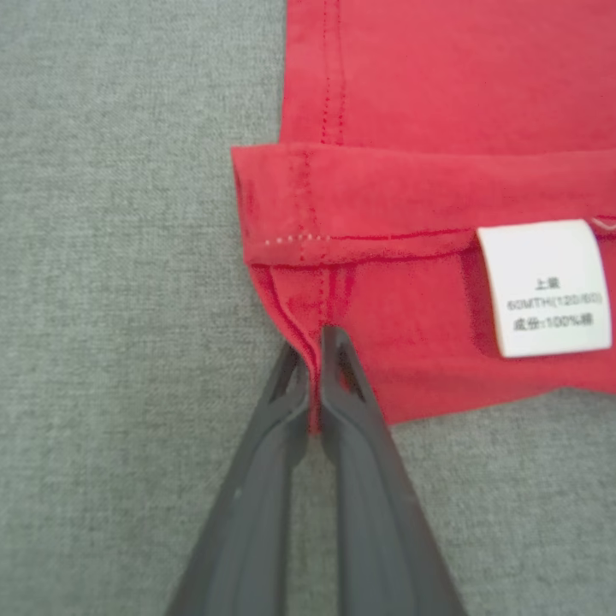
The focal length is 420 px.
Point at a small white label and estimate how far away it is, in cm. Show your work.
Location: (545, 268)
Opposite edges: (537, 223), (554, 353)
Apparent span = √((554 − 537)² + (353 − 223)²) = 131 px
Real span ≈ 3.0 cm
Depth = focal length × real span ÷ apparent span = 420 × 3.0 ÷ 131 = 9.6 cm
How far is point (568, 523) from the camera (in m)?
0.088
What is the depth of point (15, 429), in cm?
8.8
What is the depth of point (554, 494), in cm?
8.9
